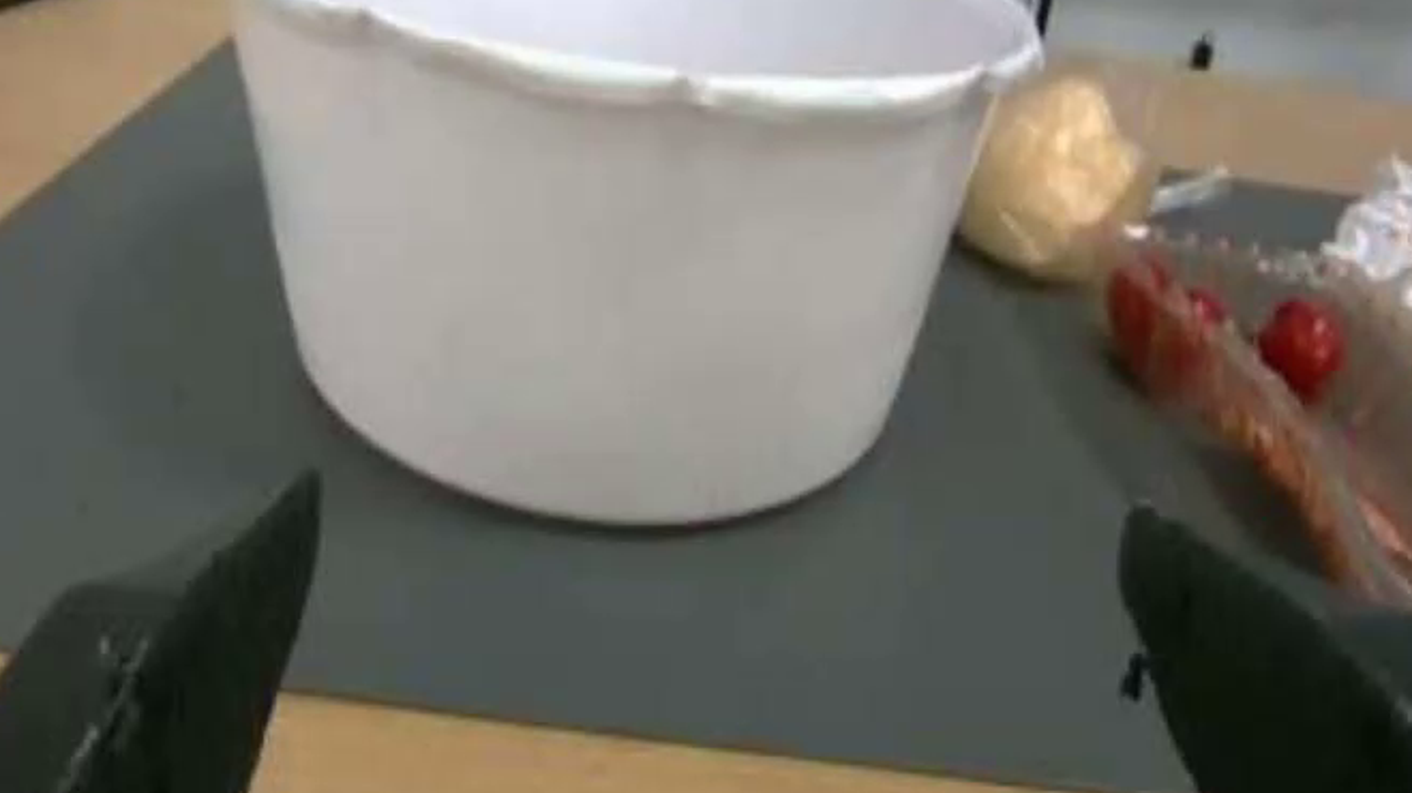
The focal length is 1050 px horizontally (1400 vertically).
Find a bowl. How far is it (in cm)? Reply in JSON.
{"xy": [603, 215], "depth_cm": 21.9}
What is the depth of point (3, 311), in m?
0.311
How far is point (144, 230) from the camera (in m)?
0.358
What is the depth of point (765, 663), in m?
0.243
